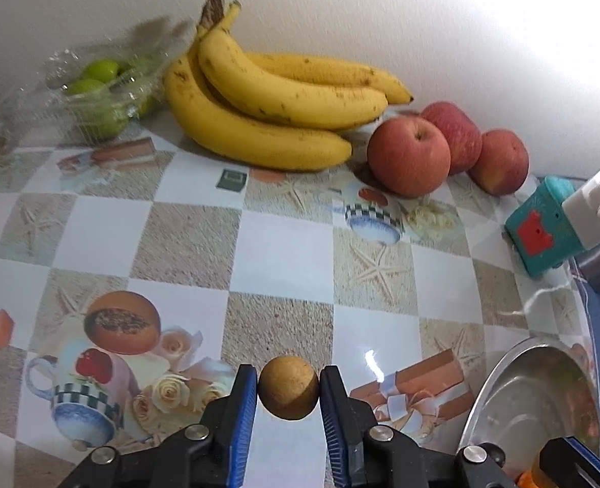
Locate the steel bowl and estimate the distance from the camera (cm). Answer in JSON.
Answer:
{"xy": [488, 391], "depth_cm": 15.8}

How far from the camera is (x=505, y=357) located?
0.174 m

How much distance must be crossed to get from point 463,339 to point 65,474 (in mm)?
292

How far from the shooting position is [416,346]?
0.648ft

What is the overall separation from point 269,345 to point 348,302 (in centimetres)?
6.0

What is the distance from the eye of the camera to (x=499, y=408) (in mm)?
185

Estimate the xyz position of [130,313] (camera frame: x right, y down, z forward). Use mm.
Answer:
(-104, 40, 169)

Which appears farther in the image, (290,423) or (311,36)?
(311,36)

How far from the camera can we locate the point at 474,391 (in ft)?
0.623

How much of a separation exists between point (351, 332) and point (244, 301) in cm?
7.1

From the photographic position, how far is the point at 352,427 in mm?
75

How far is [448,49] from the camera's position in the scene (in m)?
0.277

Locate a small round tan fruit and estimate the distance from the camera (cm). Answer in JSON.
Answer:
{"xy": [290, 386], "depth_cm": 10.8}

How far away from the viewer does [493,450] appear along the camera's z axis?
147 millimetres

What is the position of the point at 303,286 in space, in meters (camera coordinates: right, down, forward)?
(0.002, 0.027, 0.201)

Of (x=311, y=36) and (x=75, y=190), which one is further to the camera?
(x=311, y=36)

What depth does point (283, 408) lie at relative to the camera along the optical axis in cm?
10.7

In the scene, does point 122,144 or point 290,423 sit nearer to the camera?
point 290,423

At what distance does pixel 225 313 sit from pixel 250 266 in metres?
0.036
